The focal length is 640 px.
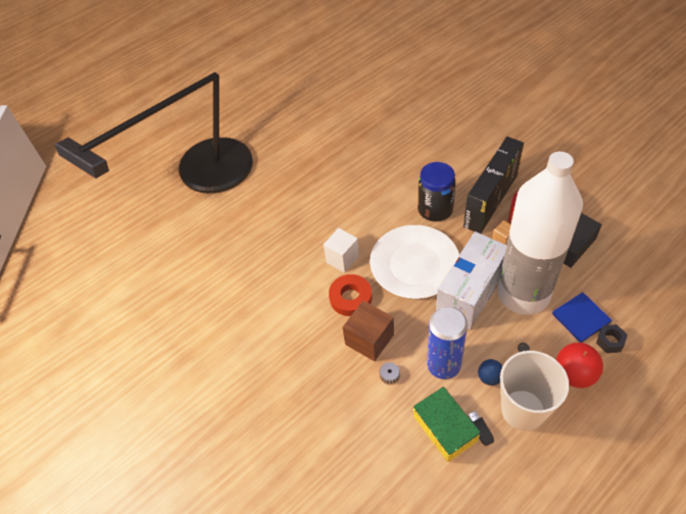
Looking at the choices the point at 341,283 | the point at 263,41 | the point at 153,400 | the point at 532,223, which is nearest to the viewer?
the point at 532,223

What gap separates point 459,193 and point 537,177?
35.2 cm

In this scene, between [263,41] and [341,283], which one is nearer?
[341,283]

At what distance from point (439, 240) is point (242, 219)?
36.5 centimetres

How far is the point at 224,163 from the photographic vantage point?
1.262 meters

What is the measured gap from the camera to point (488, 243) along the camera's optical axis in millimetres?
1031

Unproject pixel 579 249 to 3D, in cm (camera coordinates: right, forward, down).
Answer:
(39.2, 105.3, -1.3)

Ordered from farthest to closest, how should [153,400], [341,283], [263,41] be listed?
[263,41], [341,283], [153,400]

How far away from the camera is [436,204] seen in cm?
111.5

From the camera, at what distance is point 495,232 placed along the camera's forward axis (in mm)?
1106

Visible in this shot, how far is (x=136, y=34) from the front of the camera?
1.565 m

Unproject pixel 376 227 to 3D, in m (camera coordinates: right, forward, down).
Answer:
(0.060, 1.164, -0.053)

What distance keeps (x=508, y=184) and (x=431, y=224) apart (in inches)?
6.47

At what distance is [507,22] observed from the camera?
149.1 centimetres

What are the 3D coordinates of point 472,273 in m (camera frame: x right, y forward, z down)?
(0.202, 0.999, 0.026)

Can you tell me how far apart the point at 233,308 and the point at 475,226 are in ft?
1.449

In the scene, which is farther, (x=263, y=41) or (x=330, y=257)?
(x=263, y=41)

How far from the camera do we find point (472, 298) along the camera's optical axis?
97.3 centimetres

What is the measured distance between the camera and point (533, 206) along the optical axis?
85.0cm

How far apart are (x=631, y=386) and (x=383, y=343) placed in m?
0.378

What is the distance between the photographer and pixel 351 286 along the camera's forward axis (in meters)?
1.079

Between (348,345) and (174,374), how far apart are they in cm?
27.8

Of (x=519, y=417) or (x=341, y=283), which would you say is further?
(x=341, y=283)
